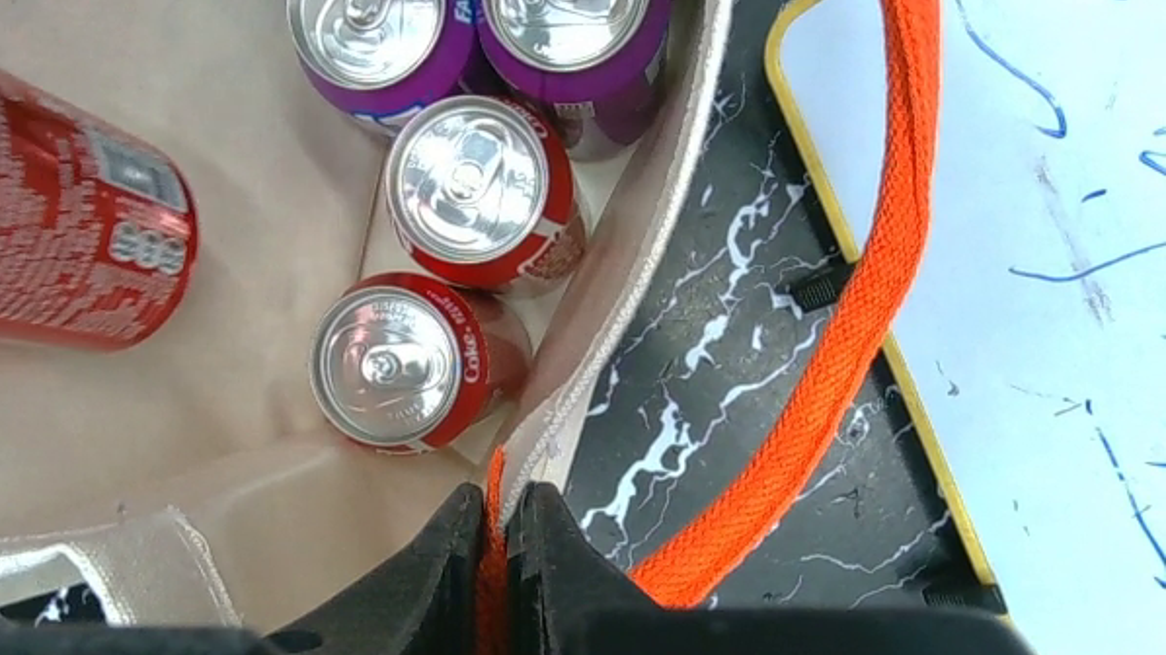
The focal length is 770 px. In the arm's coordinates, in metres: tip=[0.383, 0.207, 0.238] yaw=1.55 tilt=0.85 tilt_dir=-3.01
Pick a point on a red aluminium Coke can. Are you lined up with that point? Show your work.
Red aluminium Coke can: pixel (55, 217)
Spot straight below the gripper: (501, 495)
Offset right in the image ≈ -0.110 m
Offset up in the image ≈ 0.060 m
Image right, in the arm's axes = (cos(yaw), sin(yaw)) = (cos(1.55), sin(1.55)) = (0.021, 1.000)
Image up, in the arm's axes = (-sin(yaw), cos(yaw)) = (-1.000, 0.021)
Move = offset right * image right + offset up * image up = -0.110 * (0.021, 1.000) + 0.060 * (-1.000, 0.021) = (-0.062, -0.109) m
Goal = tip + move = (0.383, 0.207) + (-0.062, -0.109) = (0.321, 0.098) m
Length of the move = sqrt((-0.062)^2 + (-0.109)^2) = 0.125 m
Lined up (within 0.02 m)? 0.125 >= 0.02, so no
